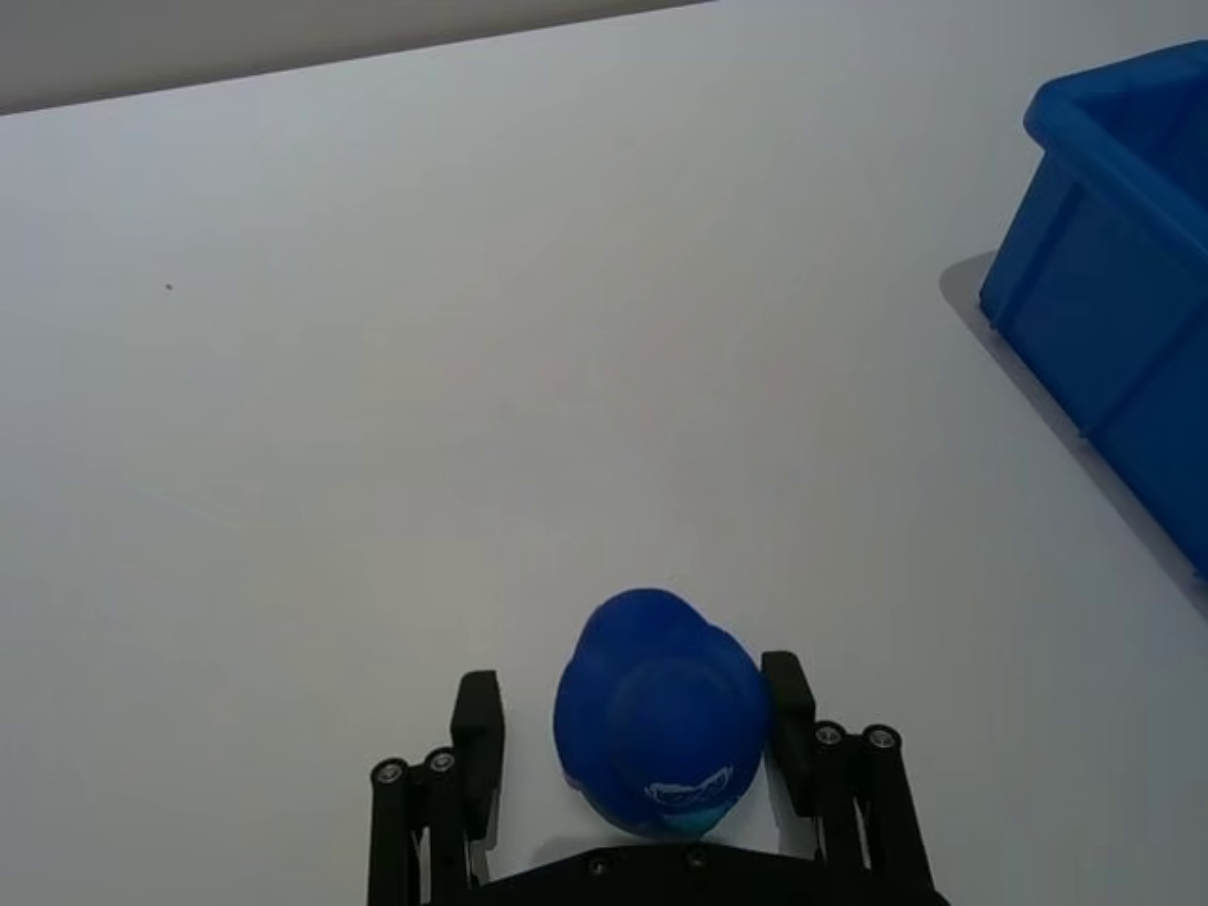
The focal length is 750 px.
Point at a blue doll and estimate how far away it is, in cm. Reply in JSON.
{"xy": [661, 737], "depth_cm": 13.9}
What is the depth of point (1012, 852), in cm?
16.3
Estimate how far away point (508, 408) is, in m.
0.235
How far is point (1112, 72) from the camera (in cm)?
20.2
